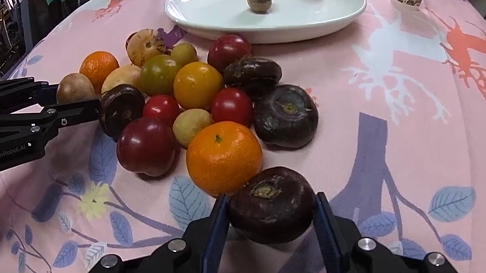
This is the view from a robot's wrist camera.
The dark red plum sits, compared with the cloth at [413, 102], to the left in the photo.
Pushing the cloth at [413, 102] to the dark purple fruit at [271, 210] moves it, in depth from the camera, closer
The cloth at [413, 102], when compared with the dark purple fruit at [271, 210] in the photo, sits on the right.
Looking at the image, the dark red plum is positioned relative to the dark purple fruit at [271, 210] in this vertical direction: up.
